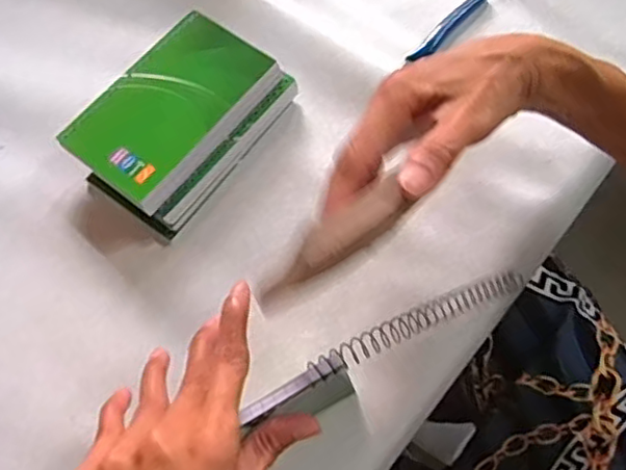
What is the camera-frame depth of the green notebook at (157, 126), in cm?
43.5
